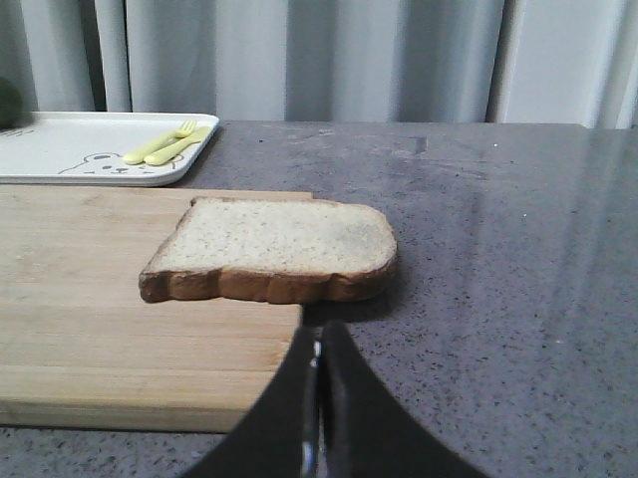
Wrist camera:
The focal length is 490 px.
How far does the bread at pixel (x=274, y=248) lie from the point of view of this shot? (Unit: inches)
Relative to the camera, the bread at pixel (x=274, y=248) sits at a depth of 11.2 inches.

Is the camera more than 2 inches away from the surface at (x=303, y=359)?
Yes.

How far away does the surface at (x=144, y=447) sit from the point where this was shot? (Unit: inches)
The surface at (x=144, y=447) appears at a camera distance of 7.8 inches.

